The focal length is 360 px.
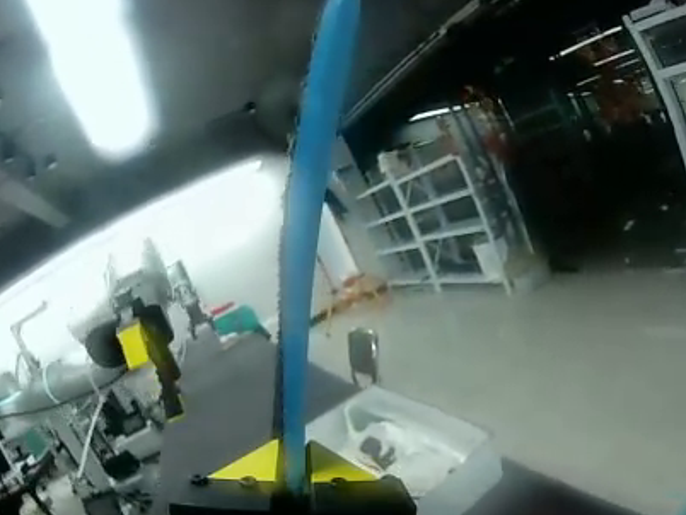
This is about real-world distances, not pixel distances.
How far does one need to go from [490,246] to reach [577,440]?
2.233 m

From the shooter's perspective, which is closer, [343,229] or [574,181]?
[574,181]

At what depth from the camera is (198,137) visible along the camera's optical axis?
15.155ft

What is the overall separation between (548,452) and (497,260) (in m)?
2.219

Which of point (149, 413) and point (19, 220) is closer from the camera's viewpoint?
point (149, 413)

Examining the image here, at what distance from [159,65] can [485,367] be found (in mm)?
3710

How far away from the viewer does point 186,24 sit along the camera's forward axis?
2.347m

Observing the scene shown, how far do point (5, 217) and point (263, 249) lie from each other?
142.48 inches

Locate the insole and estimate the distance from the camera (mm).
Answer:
(311, 188), 78 mm

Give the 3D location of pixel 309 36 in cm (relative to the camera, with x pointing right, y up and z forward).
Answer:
(-27.1, 237.2, 331.4)

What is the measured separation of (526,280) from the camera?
3138 millimetres

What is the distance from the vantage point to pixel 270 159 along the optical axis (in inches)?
200.07

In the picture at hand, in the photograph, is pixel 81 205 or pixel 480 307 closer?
pixel 480 307

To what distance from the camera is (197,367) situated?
2246mm

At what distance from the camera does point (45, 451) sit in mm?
1522

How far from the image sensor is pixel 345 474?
8.4cm

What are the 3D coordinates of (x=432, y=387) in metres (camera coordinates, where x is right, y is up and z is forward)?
(0.643, -0.885, 2.344)

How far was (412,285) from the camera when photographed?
5.302m
